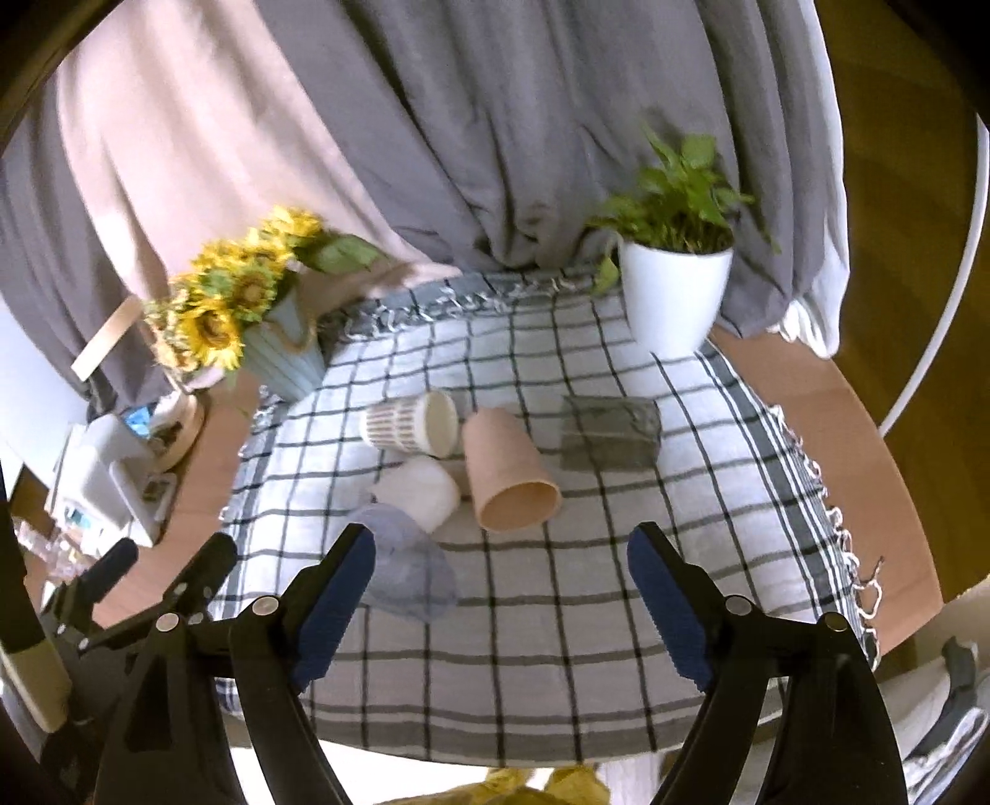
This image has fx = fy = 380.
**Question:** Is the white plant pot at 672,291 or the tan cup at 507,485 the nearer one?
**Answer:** Going with the tan cup.

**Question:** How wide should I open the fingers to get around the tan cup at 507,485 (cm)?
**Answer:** I'd estimate 6.4 centimeters.

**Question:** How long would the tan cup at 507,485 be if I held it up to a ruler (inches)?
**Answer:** I'd say 4.5 inches.

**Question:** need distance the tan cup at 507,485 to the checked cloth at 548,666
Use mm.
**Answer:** Estimated: 153 millimeters.

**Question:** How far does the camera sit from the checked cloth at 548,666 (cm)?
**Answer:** Estimated at 25.8 centimeters.

